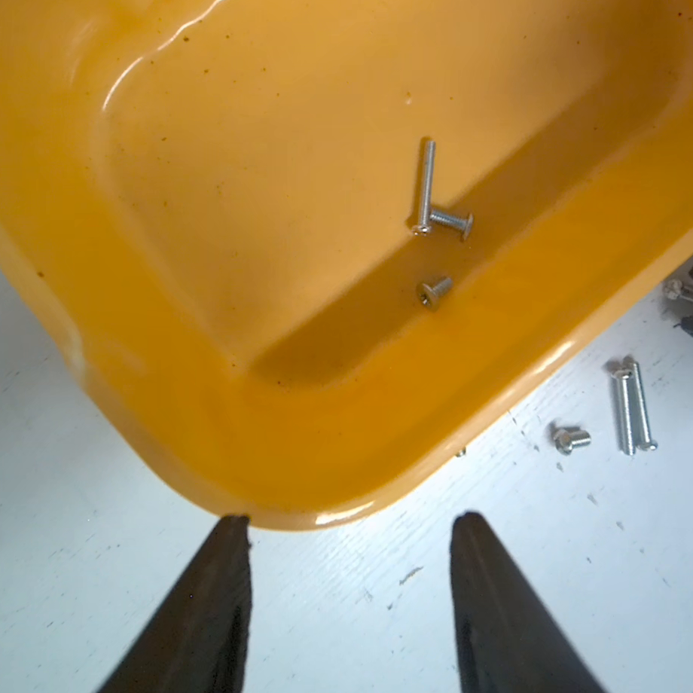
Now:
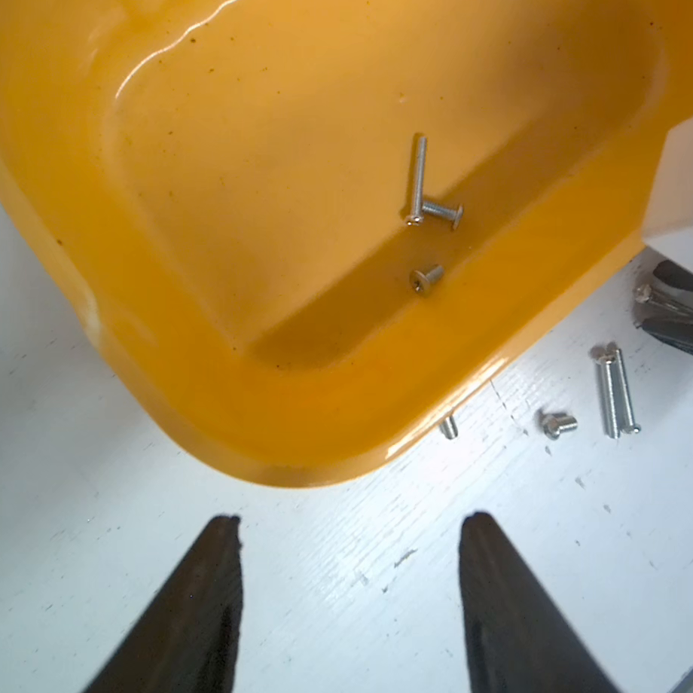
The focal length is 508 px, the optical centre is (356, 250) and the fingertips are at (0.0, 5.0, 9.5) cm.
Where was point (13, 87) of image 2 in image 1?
out of view
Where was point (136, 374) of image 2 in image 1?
[124, 413]
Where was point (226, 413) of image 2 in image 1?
[222, 444]
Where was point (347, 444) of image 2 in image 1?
[350, 481]
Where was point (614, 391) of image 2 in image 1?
[630, 407]
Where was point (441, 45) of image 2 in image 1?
[451, 41]
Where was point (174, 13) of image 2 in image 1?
[165, 11]
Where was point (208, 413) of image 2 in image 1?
[201, 449]
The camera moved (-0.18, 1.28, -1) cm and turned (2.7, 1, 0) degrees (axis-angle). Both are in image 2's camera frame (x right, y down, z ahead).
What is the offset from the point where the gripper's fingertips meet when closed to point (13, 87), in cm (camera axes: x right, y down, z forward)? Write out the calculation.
In image 1: out of view, so can't triangulate
Depth by eye ~ 14.1 cm
Right of the camera ~ -9.5 cm
Down from the camera ~ -4.2 cm
Offset = (right, down, depth) - fingertips = (-9.5, -4.2, 14.1) - (0.0, 5.0, 9.5) = (-9.5, -9.2, 4.6) cm
Between the fingers? no
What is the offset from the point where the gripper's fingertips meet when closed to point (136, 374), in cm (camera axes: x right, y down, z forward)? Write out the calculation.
In image 1: (124, 413)
Lens distortion: small
With the camera's turn undone = (124, 413) rotated by (-2.7, -1, 0) degrees = (109, 441)
Parallax in y = 441 - 374 = 67 px
Pixels from centre = 441 - 250 = 191 px
Depth = (focal length * move down - pixels from centre * move ahead) / parallax = (508 * 1.28 - 191 * (-1)) / 67 = (650.24 - (-191)) / 67 = 841.24 / 67 = 12.6 cm
Right of the camera ~ -5.4 cm
Down from the camera ~ 2.9 cm
Offset = (right, down, depth) - fingertips = (-5.4, 2.9, 12.6) - (0.0, 5.0, 9.5) = (-5.4, -2.1, 3.1) cm
Between the fingers? no
